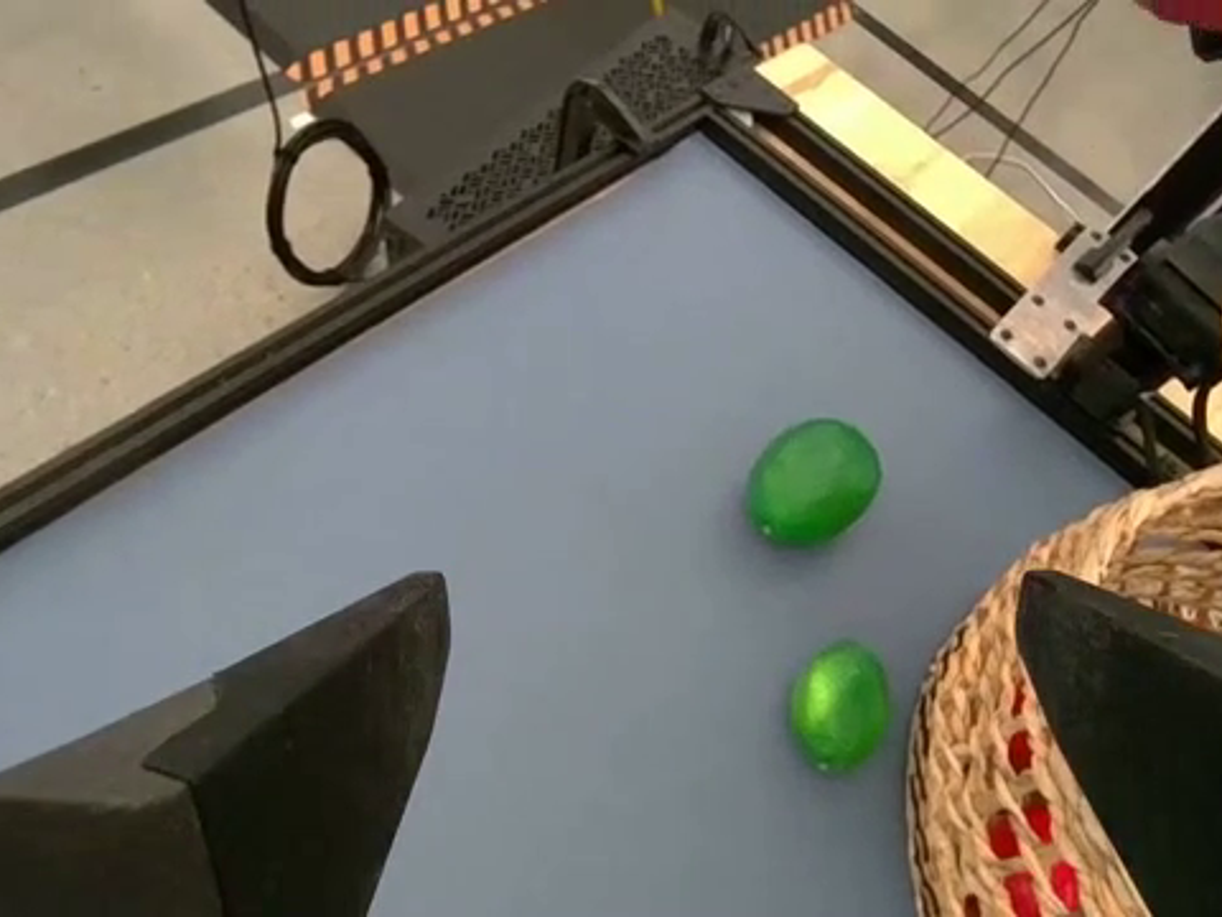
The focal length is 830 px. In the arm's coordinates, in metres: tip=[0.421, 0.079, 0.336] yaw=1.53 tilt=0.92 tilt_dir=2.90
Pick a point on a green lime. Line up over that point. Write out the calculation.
Green lime: pixel (815, 472)
Where the gripper would land: (496, 866)
Gap right in the image ~ 0.154 m
Gap up in the image ~ 0.201 m
Image right, in the arm's axes = (cos(yaw), sin(yaw)) = (cos(1.53), sin(1.53)) = (0.041, 0.999)
Image up, in the arm's axes = (-sin(yaw), cos(yaw)) = (-0.999, 0.041)
Move = gap right * image right + gap up * image up = 0.154 * (0.041, 0.999) + 0.201 * (-0.999, 0.041) = (-0.194, 0.162) m
New position = tip + move = (0.421, 0.079) + (-0.194, 0.162) = (0.227, 0.241) m
Length of the move = sqrt((-0.194)**2 + 0.162**2) = 0.253 m
Already lined up (within 0.02 m)? 0.253 >= 0.02, so no
